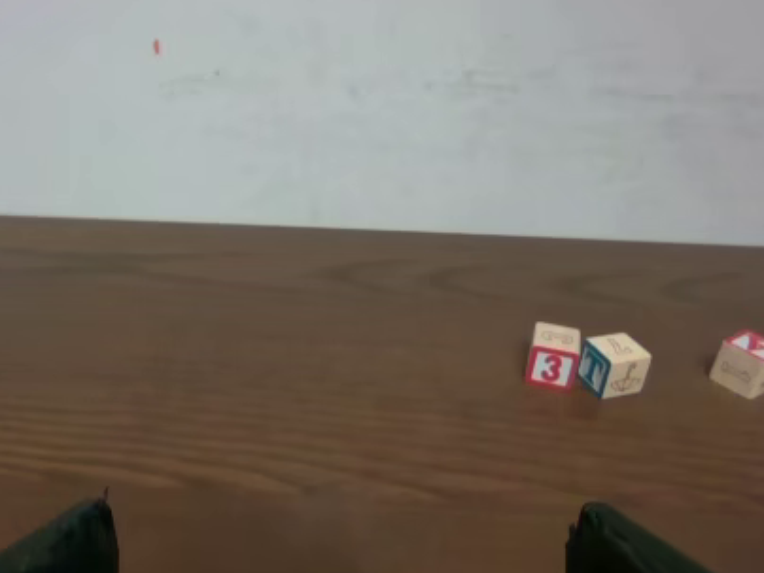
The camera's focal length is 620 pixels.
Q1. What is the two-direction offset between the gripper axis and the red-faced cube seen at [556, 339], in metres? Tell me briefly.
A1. Move 0.138 m right and 0.117 m down.

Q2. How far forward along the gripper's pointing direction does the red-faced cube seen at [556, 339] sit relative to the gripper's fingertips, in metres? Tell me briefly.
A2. Roughly 0.282 m.

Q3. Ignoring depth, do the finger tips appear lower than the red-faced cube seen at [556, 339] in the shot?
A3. Yes.

